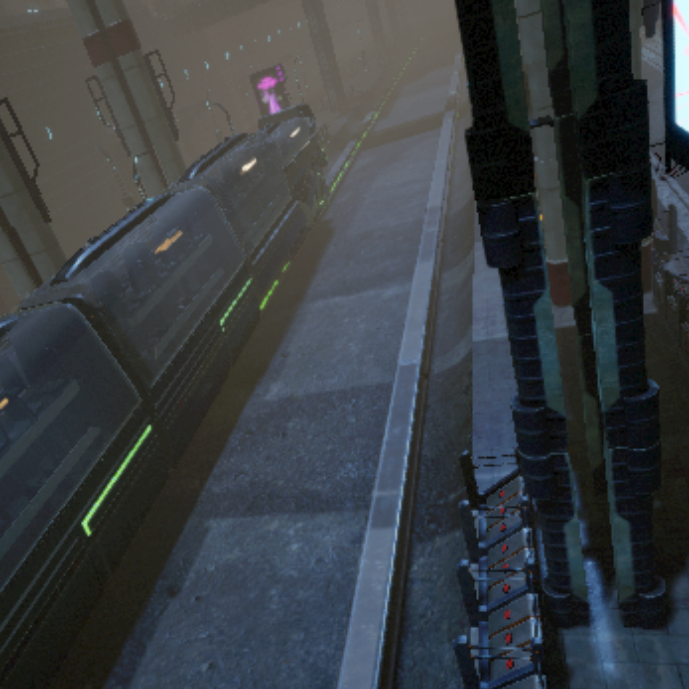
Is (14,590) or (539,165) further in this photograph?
(539,165)

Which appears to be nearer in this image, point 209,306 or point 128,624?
point 128,624

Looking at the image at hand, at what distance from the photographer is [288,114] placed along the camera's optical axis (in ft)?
101

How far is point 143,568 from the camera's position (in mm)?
13572

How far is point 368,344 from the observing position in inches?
801

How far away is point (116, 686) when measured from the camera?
35.7 ft

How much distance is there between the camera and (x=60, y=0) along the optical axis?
67.9 meters

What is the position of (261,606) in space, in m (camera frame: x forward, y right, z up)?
(11.82, -1.64, -5.11)

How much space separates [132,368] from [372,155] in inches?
1331

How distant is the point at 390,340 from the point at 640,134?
1452 cm

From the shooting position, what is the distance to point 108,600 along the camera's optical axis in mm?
12933

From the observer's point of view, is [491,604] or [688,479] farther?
[688,479]

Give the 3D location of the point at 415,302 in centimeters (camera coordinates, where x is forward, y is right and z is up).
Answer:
(2033, 207, 120)

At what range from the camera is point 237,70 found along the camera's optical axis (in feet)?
239

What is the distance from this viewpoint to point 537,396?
7179 millimetres

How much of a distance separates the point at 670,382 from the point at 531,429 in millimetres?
7096

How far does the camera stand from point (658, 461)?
7370 mm

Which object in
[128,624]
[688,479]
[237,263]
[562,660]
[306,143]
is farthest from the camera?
[306,143]

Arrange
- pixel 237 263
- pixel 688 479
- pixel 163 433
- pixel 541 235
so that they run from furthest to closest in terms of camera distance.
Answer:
pixel 237 263, pixel 163 433, pixel 688 479, pixel 541 235

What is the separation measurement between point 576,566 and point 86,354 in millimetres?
10244

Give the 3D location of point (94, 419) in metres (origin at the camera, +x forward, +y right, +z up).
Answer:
(14.19, -5.91, -1.79)

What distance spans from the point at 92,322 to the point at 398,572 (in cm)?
822

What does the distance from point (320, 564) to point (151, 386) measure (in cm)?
562
